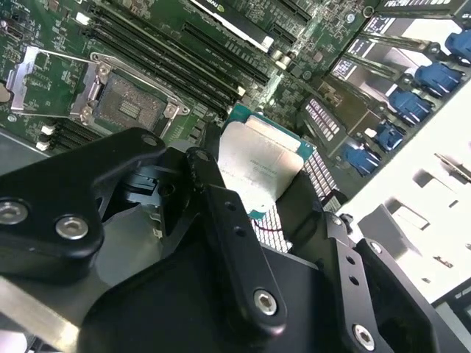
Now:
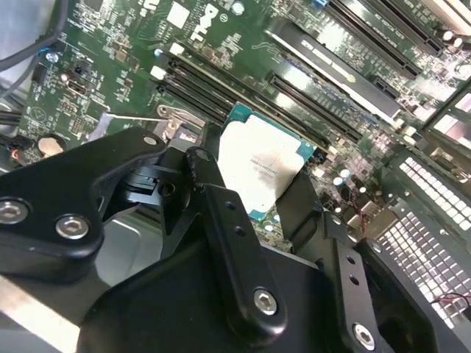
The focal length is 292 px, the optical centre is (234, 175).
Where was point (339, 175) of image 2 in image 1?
hidden
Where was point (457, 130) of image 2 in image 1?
[357, 77]
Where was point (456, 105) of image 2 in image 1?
[350, 51]
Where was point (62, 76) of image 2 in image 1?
[2, 22]
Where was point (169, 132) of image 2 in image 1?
[102, 77]
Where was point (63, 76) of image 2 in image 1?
[3, 23]
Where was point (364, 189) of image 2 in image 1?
hidden
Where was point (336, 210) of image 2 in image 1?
hidden
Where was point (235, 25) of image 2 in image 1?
out of view
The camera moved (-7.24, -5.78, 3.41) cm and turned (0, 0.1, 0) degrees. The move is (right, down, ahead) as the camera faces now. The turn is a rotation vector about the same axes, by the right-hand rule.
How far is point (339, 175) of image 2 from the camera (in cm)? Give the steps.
Same point in image 1: hidden, so can't triangulate
Depth ≈ 25.9 cm
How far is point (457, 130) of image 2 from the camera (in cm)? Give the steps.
Same point in image 1: (357, 77)
Lens distortion: small
Corrected for the turn = (357, 77) rotated by (0, -0.1, 0) degrees = (356, 77)
Shift in x = 356 - 457 = -101 px
Pixels from centre = 356 - 234 = 122 px
Depth = (focal length × move right - pixels from centre × move ahead) / shift = (292 × (-7.24) - 122 × 3.41) / (-101) = (-2114.08 - 416.02) / (-101) = -2530.1 / (-101) = 25.1 cm
